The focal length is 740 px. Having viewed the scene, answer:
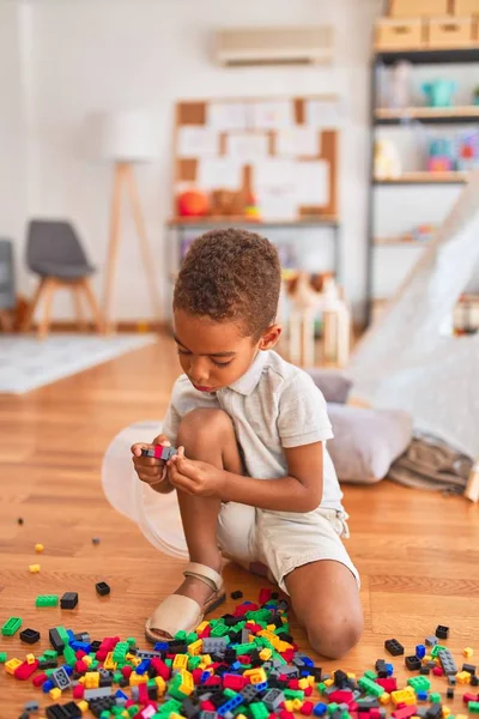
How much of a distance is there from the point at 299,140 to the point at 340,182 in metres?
0.38

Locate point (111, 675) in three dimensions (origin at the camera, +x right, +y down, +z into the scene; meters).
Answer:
(-0.15, 0.37, 0.88)

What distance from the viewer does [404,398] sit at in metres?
2.04

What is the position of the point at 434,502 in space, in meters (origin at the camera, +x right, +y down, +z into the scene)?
(0.42, 0.31, 1.58)

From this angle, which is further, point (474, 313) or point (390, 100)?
point (390, 100)

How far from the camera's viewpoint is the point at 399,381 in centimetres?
208

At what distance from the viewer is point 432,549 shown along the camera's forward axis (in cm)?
131

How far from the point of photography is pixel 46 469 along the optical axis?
1.78m

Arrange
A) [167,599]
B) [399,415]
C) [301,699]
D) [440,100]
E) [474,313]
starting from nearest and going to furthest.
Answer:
[301,699]
[167,599]
[399,415]
[474,313]
[440,100]

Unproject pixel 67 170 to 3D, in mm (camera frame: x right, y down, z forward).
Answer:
(-1181, -1296, 5086)

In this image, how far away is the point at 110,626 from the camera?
1.01 metres

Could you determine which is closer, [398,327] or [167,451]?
[167,451]

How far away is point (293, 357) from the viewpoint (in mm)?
3725

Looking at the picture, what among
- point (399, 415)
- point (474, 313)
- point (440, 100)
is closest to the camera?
point (399, 415)

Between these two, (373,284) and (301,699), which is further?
(373,284)

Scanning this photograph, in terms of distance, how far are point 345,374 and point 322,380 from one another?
0.58 feet

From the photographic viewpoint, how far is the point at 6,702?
0.83m

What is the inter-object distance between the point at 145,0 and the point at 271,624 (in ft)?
15.5

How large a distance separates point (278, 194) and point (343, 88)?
79cm

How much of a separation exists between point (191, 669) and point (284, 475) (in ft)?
0.98

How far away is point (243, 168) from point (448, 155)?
131cm

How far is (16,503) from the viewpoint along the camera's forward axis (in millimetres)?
1522

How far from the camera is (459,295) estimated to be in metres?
2.03
